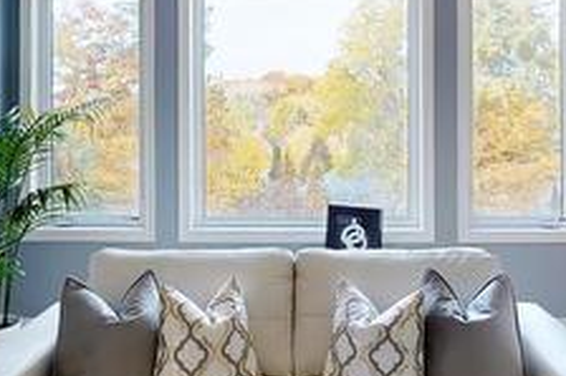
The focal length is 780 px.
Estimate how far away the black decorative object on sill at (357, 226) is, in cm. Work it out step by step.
Opposite edges: (325, 227), (382, 227)
Real span: about 26.7 cm
Apparent span = 382 - 325 = 57 px
Distance = focal length * real span / apparent span = 780 * 26.7 / 57 = 365.4 cm
